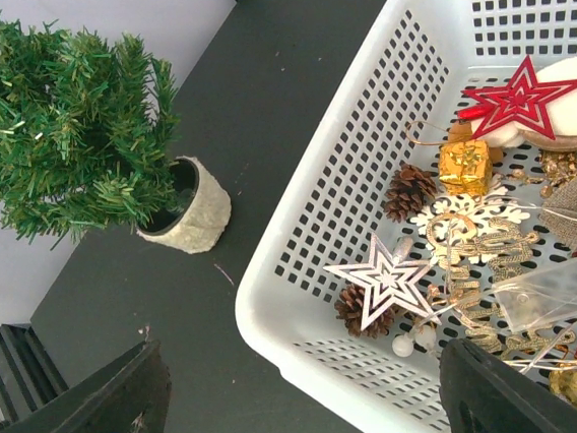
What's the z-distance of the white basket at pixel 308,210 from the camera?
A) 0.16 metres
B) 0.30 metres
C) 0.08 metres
B

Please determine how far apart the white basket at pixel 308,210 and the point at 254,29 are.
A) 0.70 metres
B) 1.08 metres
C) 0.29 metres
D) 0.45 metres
D

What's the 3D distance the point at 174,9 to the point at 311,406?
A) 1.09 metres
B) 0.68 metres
B

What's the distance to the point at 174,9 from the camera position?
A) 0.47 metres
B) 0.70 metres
B

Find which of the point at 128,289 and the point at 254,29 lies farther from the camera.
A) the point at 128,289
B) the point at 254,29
B

